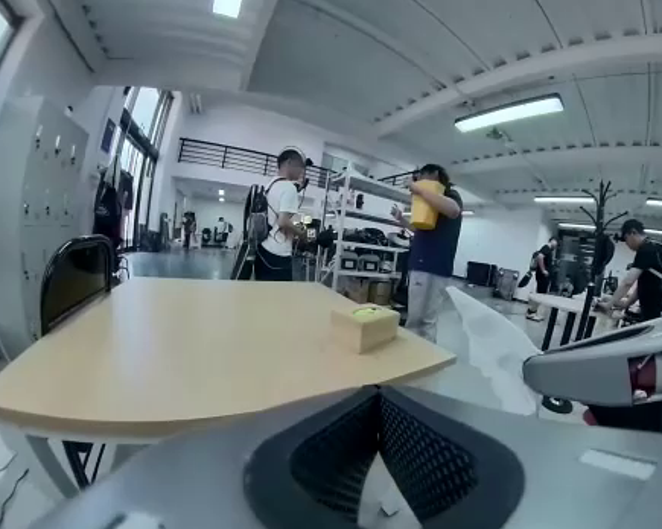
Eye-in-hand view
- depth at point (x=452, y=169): 4.159 m.
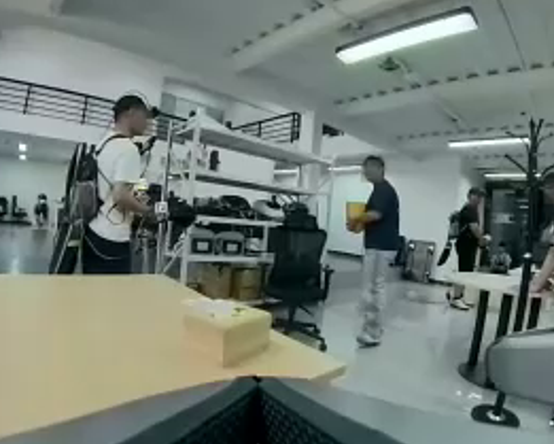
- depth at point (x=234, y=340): 0.609 m.
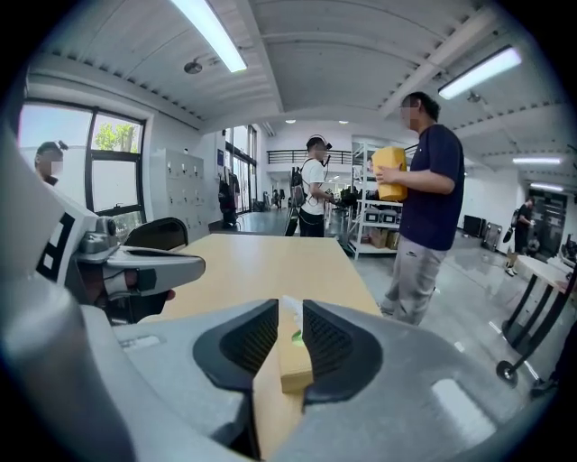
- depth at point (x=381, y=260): 2.138 m.
